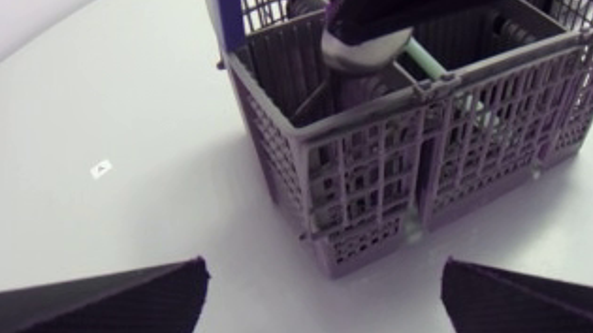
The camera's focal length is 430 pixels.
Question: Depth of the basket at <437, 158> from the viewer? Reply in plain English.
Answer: The depth of the basket at <437, 158> is 0.190 m.

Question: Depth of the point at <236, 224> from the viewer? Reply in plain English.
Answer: The depth of the point at <236, 224> is 0.267 m.

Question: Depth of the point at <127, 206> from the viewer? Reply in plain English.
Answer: The depth of the point at <127, 206> is 0.292 m.

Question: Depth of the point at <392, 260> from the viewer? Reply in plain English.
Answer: The depth of the point at <392, 260> is 0.235 m.

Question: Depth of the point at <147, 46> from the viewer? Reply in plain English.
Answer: The depth of the point at <147, 46> is 0.440 m.

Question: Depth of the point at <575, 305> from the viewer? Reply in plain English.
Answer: The depth of the point at <575, 305> is 0.055 m.

